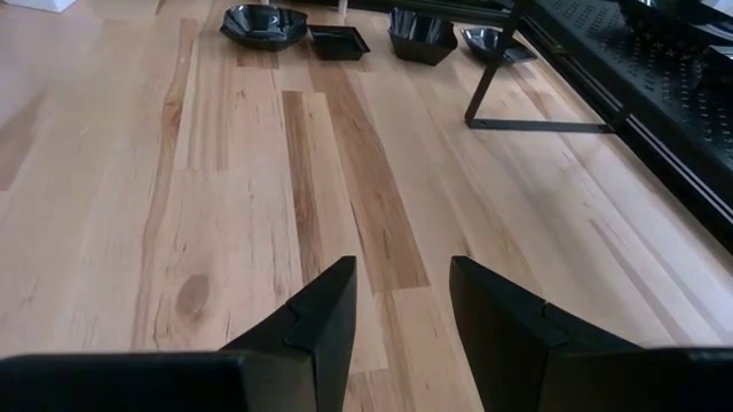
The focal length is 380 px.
In image terms, is the glossy black mini plate located at 339,45 left of the end effector?
=> Yep
